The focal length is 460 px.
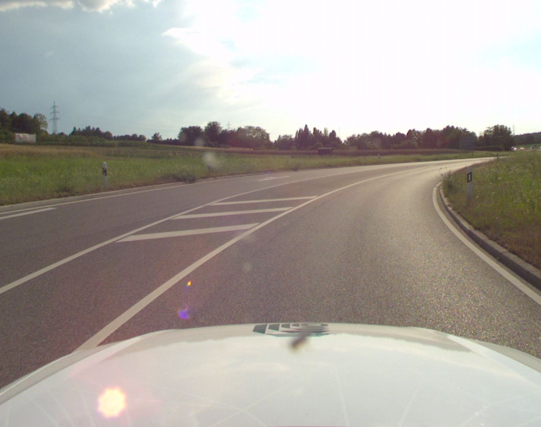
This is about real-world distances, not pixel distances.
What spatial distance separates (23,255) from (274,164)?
3216 cm

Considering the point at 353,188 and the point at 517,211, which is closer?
the point at 517,211

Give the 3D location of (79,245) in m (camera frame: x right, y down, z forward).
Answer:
(-3.08, 0.48, 7.68)

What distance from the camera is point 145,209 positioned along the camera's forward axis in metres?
12.4

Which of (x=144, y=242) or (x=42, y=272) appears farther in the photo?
(x=144, y=242)

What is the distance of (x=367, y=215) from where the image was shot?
36.6 feet

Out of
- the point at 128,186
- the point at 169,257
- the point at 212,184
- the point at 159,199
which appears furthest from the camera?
the point at 212,184

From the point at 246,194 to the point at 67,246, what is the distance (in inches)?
376

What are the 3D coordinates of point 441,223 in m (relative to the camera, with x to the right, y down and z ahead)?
(3.68, 0.19, 9.90)

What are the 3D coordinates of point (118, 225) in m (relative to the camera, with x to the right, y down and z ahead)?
(-3.13, 0.19, 9.76)

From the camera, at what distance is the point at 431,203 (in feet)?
44.5

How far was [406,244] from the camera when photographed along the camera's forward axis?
775 centimetres

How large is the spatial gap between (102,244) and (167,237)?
1.09 m

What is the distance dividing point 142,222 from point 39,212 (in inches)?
132

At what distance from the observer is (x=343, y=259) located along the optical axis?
6665mm

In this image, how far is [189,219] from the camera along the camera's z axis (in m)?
10.6

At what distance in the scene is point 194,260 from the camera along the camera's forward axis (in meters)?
6.62

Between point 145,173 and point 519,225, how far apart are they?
1913cm

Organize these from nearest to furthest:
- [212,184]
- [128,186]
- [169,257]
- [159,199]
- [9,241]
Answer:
[169,257], [9,241], [159,199], [128,186], [212,184]

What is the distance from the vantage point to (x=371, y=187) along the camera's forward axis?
1949cm

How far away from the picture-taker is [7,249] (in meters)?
7.35

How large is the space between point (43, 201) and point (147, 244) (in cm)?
695

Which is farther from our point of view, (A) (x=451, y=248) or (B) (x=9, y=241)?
(B) (x=9, y=241)
